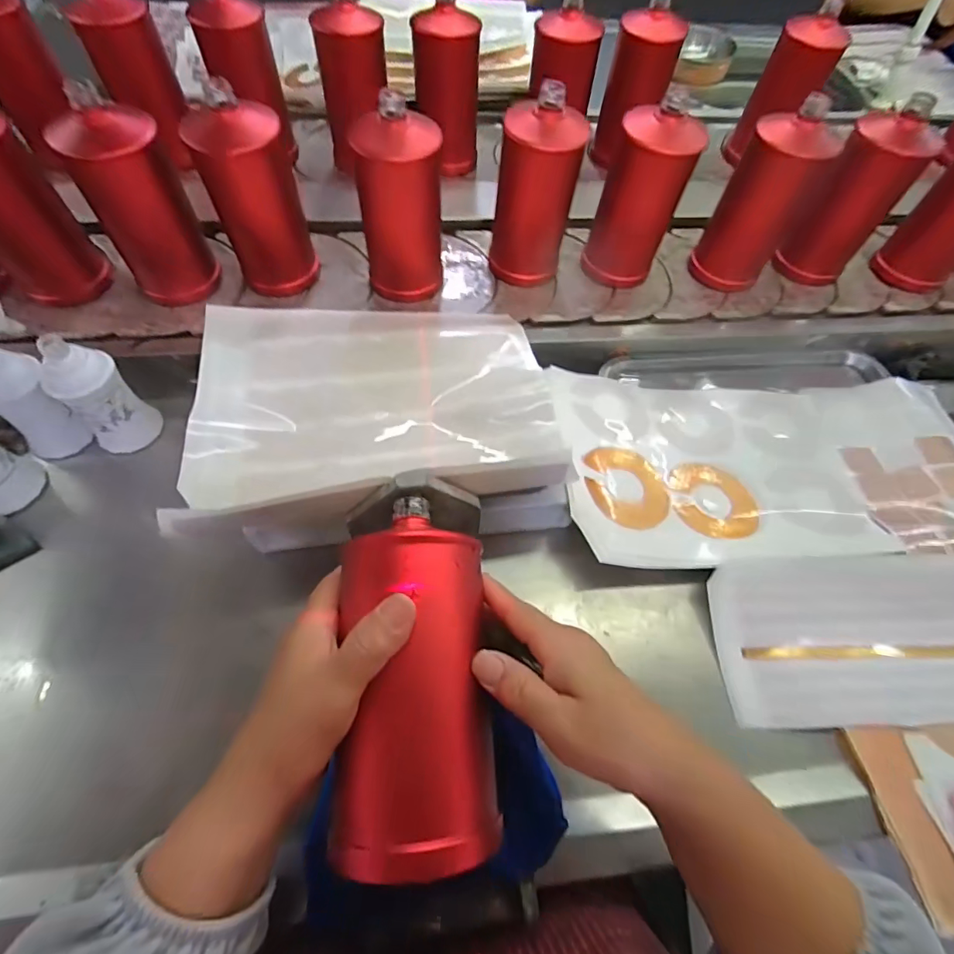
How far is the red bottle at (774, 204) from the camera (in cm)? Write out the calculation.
Endpoints: (826, 95), (704, 285)
Physical size ≈ 26.4 cm
Apparent size = √((826 − 704)² + (285 − 95)²) = 226 px
Focal length ≈ 470 px
Distance from the camera = focal length × physical size / apparent size = 470 × 26.4 / 226 = 54.9 cm
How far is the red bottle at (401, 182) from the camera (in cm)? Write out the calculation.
Endpoints: (393, 90), (392, 301)
Physical size ≈ 22.6 cm
Apparent size = √((393 − 392)² + (301 − 90)²) = 211 px
Distance from the camera = focal length × physical size / apparent size = 470 × 22.6 / 211 = 50.3 cm
